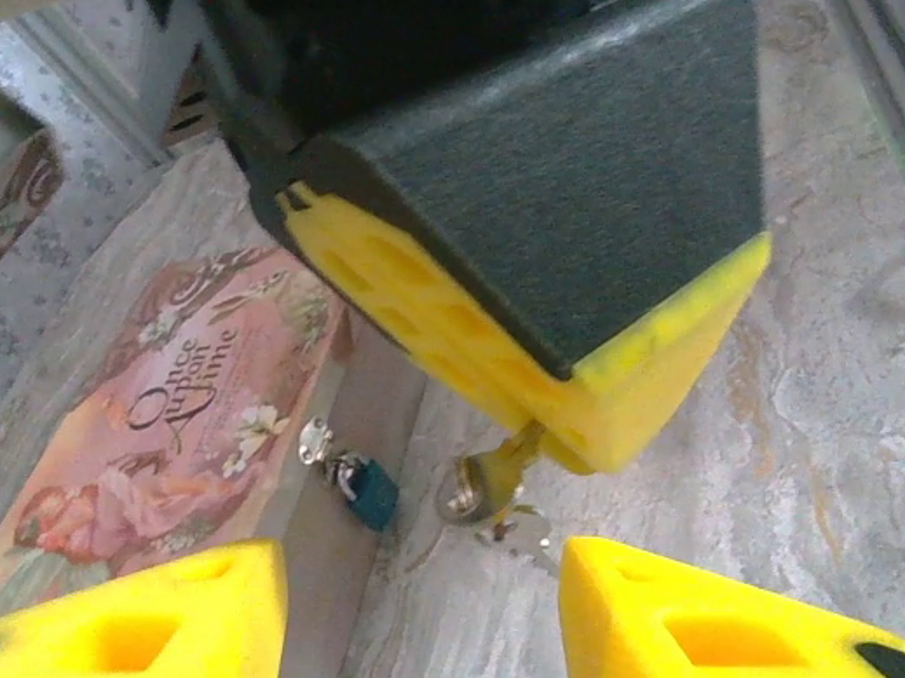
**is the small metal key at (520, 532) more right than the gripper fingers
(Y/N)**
Y

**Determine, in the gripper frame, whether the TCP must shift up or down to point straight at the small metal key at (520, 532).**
down

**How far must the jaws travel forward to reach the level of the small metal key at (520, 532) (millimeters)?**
168

